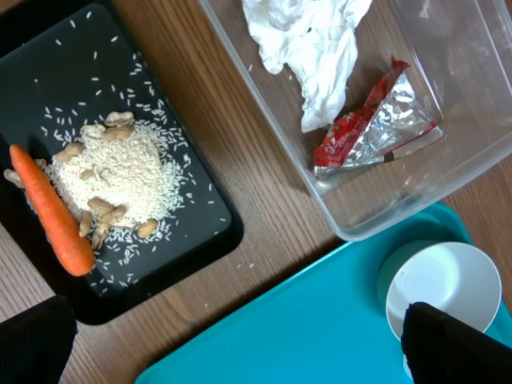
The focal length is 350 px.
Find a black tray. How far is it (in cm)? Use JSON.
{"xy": [19, 68], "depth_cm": 31.5}
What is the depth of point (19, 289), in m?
0.358
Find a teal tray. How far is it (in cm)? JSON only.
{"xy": [308, 335], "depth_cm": 39.0}
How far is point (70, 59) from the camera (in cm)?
31.7
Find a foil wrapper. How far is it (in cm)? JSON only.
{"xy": [380, 133], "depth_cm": 31.2}
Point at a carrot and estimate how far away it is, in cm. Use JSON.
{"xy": [72, 245], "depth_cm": 32.4}
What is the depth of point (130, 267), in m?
0.359
